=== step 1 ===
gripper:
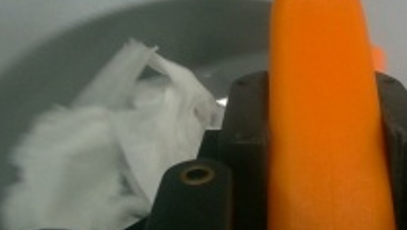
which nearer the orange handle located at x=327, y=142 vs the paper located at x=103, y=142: the orange handle
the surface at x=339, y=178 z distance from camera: 7.5 centimetres
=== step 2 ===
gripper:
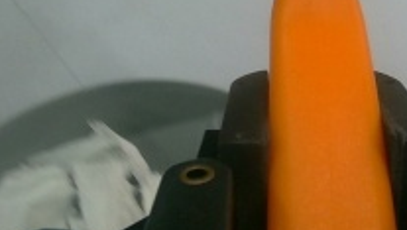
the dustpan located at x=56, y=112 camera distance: 24.6 centimetres
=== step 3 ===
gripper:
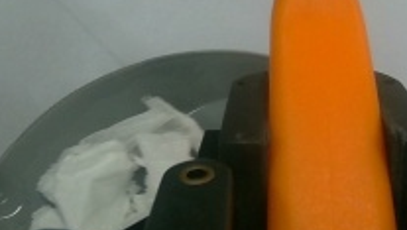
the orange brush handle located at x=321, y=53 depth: 9.2 centimetres
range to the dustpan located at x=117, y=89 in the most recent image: 22.8 centimetres
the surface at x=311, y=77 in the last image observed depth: 8.9 centimetres
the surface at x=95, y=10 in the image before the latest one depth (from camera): 34.1 centimetres
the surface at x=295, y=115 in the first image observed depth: 8.4 centimetres
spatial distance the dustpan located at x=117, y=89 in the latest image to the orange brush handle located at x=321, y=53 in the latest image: 15.3 centimetres
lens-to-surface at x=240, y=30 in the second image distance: 30.1 centimetres
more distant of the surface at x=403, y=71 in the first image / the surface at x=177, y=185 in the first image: the surface at x=403, y=71 in the first image
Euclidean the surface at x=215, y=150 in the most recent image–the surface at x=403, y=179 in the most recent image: 3.6 centimetres
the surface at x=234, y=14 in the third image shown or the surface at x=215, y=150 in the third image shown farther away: the surface at x=234, y=14 in the third image shown
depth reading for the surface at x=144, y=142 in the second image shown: 25.6 centimetres
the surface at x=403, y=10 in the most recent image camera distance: 25.3 centimetres
